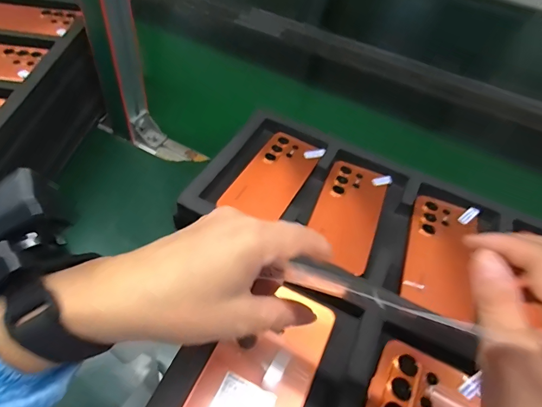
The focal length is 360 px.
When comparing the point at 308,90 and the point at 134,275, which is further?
the point at 308,90

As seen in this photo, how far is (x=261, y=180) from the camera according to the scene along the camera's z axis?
48.6 centimetres

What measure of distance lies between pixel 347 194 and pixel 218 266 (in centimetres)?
34.4

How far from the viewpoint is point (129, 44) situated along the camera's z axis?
478mm

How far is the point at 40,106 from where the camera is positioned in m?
0.45

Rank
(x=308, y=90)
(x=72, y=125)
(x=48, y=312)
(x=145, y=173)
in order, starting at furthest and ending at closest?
(x=308, y=90) → (x=145, y=173) → (x=72, y=125) → (x=48, y=312)

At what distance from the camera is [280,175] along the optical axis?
0.50 meters

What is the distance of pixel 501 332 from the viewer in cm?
18.4

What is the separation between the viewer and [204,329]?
16.9 cm

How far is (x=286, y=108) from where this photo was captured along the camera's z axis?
1615 millimetres

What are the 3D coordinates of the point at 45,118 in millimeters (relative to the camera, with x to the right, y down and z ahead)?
(-295, -110, 455)

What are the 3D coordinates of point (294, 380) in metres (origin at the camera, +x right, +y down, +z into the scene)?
(0.017, 0.135, 0.270)

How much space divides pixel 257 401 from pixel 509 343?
16.4 cm

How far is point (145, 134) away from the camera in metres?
0.58

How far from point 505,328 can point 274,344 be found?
0.519 ft

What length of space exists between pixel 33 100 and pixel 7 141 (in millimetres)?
68

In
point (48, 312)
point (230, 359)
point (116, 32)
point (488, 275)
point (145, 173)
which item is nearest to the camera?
point (48, 312)

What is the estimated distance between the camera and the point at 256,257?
0.18 m

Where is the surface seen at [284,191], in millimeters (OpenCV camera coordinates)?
(15, -15, 481)

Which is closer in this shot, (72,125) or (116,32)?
(116,32)

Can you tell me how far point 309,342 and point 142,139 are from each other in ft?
1.39

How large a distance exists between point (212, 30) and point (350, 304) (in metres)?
2.12
